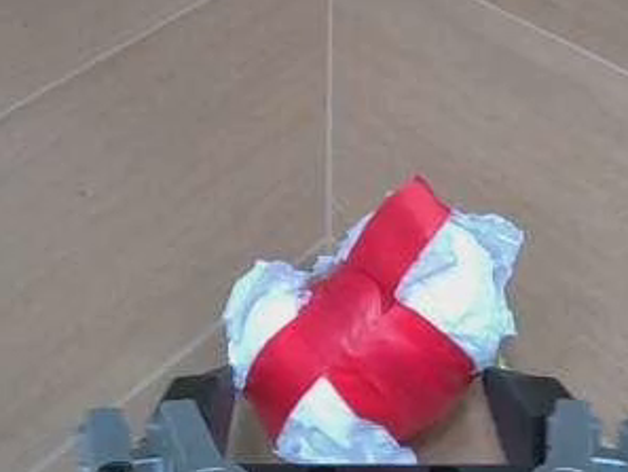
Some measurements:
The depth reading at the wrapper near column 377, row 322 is 0.20m.
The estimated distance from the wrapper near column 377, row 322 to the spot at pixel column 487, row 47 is 0.19m.
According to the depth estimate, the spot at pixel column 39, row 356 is 0.26m from the camera.
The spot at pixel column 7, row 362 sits 0.26m from the camera.
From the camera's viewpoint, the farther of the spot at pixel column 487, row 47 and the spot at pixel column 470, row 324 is the spot at pixel column 487, row 47.
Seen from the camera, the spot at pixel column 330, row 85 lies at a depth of 0.33m.
